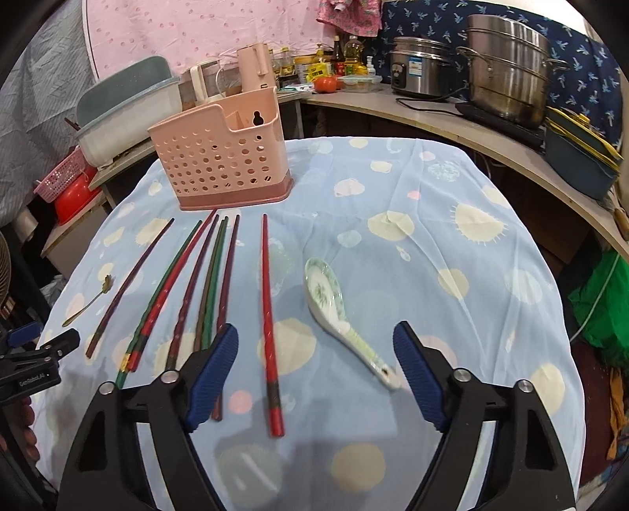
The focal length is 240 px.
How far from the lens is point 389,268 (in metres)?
0.21

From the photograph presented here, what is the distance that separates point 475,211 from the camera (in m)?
0.24

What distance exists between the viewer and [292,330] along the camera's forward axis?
0.19m

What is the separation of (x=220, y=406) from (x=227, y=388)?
1.6 cm

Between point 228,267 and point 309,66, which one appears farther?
point 309,66

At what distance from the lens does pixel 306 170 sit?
36.1 centimetres

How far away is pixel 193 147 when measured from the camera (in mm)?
259

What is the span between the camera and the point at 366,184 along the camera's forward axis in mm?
315

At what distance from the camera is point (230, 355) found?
10.0 centimetres

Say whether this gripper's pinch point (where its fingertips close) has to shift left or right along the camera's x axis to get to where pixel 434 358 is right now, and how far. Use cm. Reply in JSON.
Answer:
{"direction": "right", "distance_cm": 4.4}

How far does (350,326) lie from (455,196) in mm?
223

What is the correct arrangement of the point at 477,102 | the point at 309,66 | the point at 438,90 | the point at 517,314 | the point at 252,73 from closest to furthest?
the point at 517,314 < the point at 477,102 < the point at 438,90 < the point at 252,73 < the point at 309,66

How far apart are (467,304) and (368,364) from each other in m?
0.10

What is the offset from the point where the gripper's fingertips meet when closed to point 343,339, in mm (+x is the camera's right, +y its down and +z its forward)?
(19, 19, 47)

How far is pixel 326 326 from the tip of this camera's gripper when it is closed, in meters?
0.06

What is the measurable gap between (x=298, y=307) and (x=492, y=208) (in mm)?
265

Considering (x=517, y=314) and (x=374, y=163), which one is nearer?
(x=517, y=314)

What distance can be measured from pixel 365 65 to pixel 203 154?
3.619ft

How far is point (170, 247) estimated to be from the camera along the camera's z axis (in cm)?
28.3

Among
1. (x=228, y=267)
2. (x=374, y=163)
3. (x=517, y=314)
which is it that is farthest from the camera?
(x=374, y=163)

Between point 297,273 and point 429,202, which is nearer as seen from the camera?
point 297,273

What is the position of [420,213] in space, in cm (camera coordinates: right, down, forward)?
(12.0, -5.9, 25.9)

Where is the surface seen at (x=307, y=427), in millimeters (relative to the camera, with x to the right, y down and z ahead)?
(-6, 108, 135)

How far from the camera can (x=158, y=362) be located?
17.2 cm

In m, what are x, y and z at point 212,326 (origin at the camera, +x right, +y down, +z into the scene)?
(-0.092, 0.055, 0.198)

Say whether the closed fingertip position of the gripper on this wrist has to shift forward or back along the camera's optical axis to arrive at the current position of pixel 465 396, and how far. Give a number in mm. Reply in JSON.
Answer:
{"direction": "back", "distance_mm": 71}

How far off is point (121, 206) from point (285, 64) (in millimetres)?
1024
